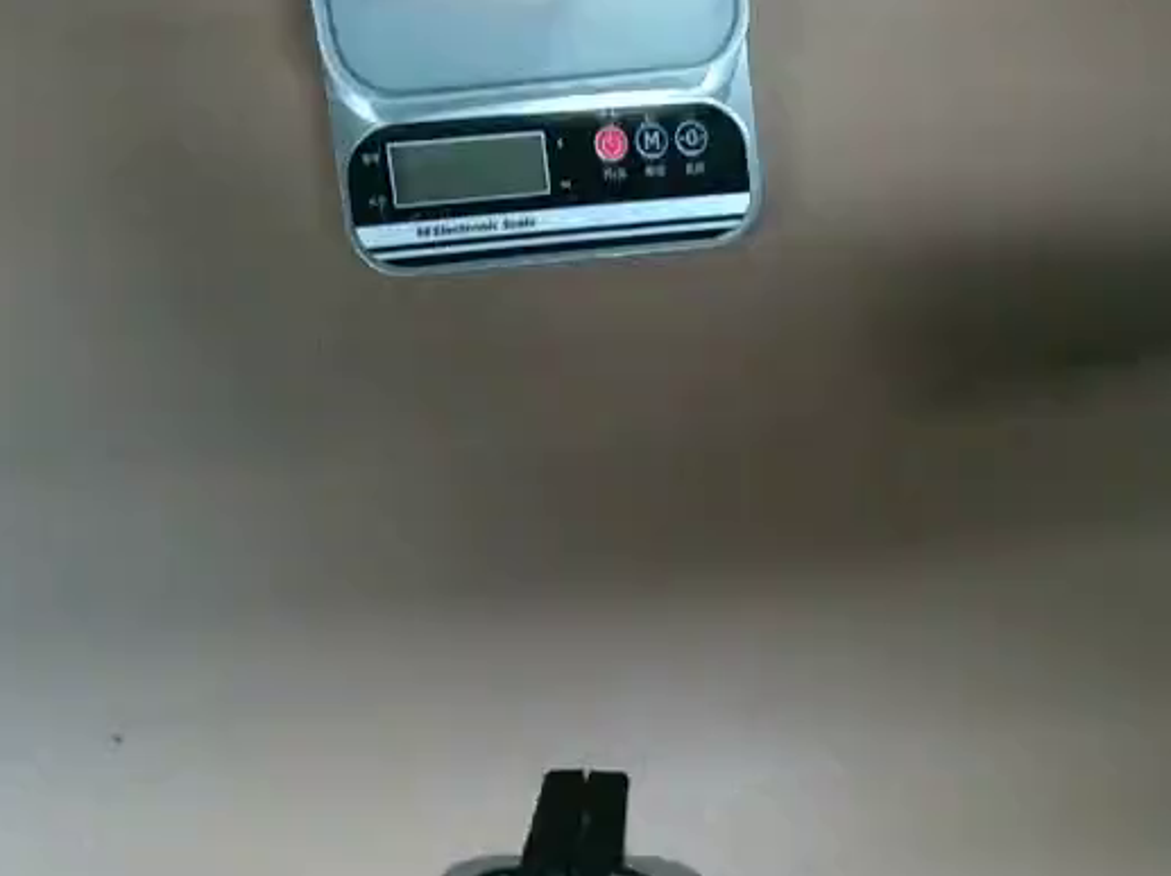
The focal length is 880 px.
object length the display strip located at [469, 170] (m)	0.054
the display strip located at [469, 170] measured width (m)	0.023
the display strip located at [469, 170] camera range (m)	0.304
